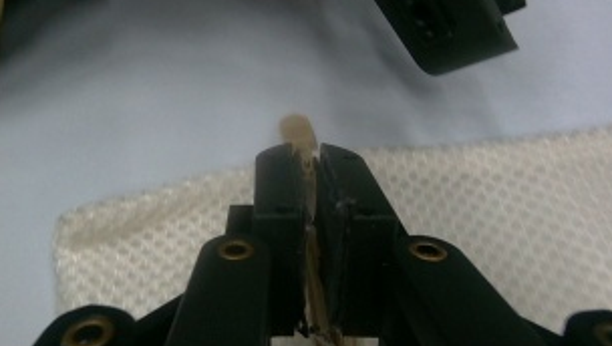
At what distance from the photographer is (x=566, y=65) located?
6.81 inches

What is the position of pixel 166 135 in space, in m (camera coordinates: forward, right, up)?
(0.148, -0.049, 0.013)

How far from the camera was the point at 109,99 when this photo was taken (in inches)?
5.98

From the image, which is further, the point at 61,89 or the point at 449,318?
the point at 61,89

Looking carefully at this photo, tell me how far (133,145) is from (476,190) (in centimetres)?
11.3

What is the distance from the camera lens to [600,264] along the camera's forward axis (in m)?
0.136

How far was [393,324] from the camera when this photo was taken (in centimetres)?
7.3

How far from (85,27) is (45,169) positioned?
6.3cm

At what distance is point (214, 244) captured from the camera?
0.072 meters

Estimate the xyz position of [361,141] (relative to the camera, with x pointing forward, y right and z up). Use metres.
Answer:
(0.152, 0.018, 0.011)

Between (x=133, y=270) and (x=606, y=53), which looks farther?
(x=606, y=53)

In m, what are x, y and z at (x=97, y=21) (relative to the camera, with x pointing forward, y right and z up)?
(0.166, -0.084, 0.061)

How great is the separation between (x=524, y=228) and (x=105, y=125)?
14.0 centimetres

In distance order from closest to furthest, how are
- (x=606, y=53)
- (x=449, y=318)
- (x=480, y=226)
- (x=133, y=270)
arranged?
(x=449, y=318), (x=133, y=270), (x=480, y=226), (x=606, y=53)

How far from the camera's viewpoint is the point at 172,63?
0.160 metres

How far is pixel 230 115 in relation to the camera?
0.501 feet

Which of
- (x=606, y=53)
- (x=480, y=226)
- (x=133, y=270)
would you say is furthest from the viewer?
(x=606, y=53)

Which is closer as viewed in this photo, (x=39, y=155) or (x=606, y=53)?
(x=39, y=155)

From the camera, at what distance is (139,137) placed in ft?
0.481

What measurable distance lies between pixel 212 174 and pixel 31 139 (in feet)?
0.225

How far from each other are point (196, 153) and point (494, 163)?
9.7 centimetres

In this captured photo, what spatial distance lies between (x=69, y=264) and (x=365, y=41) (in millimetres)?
129

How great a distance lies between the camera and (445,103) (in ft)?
0.531
